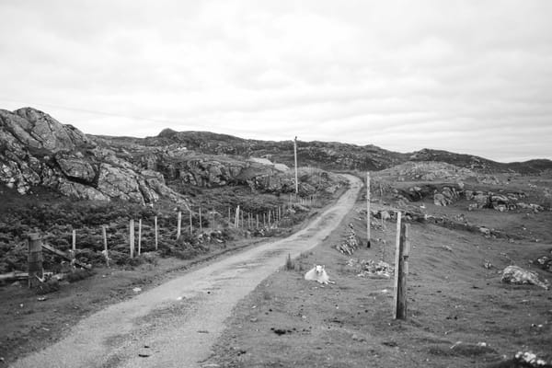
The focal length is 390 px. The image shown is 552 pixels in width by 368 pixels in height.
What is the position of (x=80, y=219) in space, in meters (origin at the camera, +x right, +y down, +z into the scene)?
(-19.58, 3.55, 39.28)

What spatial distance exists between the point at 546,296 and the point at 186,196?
57999 mm

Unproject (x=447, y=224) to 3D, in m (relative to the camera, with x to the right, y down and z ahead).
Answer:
(27.76, 6.47, 63.44)

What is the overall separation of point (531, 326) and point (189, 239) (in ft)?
78.3

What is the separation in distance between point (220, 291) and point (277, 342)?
7.80 metres

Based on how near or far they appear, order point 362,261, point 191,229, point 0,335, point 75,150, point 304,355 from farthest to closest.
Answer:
1. point 75,150
2. point 191,229
3. point 362,261
4. point 0,335
5. point 304,355

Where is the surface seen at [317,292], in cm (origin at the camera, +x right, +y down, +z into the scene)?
(195, 505, 1831)

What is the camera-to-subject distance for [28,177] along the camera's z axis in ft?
153

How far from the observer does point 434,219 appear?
212 feet

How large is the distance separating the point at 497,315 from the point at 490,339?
2.81 metres

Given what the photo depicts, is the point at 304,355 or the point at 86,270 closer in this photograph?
the point at 304,355

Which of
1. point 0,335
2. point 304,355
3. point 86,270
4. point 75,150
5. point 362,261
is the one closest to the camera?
point 304,355

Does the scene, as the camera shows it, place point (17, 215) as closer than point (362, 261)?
No

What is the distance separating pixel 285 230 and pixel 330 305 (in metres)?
29.9

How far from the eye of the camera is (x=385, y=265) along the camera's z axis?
85.5ft

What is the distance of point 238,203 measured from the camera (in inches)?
2687

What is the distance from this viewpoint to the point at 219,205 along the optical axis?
6525cm

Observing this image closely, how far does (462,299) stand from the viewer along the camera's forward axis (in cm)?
1603

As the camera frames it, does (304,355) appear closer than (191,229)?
Yes

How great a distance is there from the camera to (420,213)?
216 feet

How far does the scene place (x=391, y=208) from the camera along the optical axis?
68.0 meters

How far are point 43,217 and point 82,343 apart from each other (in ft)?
106

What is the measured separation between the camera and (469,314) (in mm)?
13844
